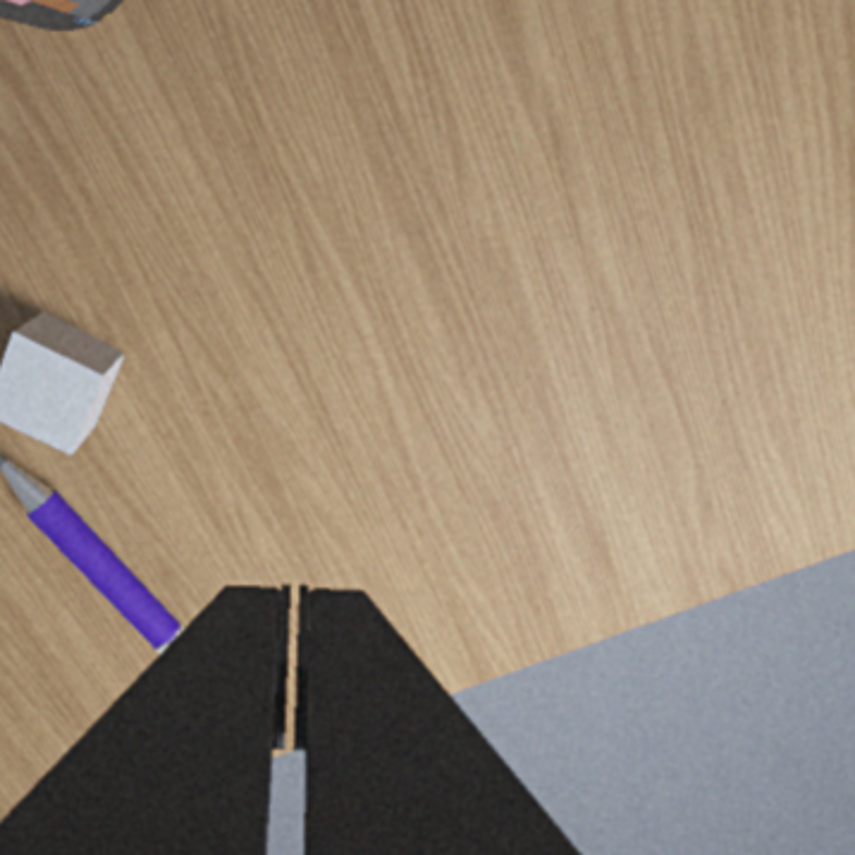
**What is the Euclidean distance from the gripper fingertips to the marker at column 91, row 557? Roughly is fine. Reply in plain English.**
It's 30 centimetres.

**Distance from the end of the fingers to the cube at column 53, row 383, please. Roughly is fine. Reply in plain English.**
About 26 centimetres straight-line.

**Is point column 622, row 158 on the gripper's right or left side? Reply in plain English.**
I'm going with right.

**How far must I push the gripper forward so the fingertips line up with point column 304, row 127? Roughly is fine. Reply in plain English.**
Roughly 27 centimetres ahead of the tips.

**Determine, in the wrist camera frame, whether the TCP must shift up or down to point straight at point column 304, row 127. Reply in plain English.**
Move up in the image.

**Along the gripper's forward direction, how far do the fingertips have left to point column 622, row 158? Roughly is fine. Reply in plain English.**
27 centimetres along the approach axis.

